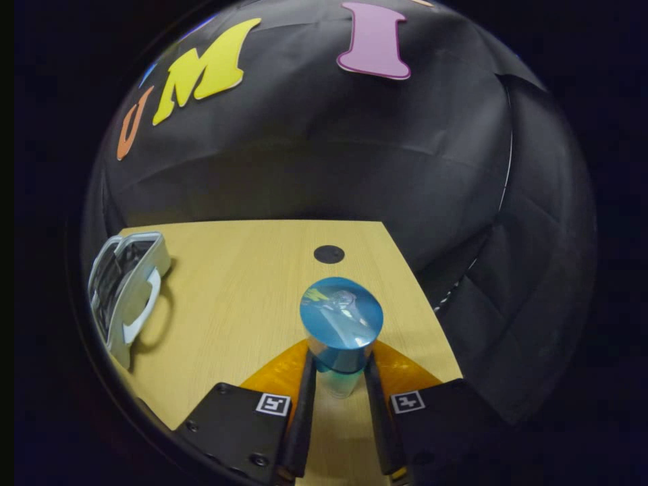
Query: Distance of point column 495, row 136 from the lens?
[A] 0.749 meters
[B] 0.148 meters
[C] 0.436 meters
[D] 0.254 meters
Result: C
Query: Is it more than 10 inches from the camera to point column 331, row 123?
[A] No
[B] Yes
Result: B
